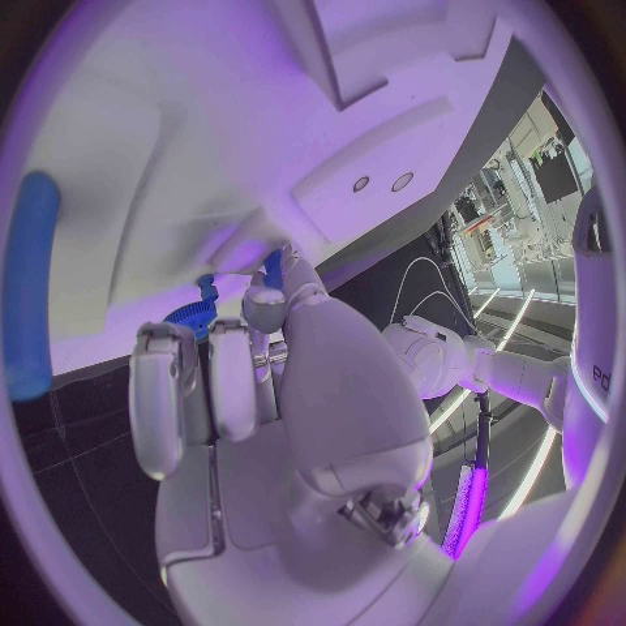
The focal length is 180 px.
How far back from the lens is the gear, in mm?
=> 152
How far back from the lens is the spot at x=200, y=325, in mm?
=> 164
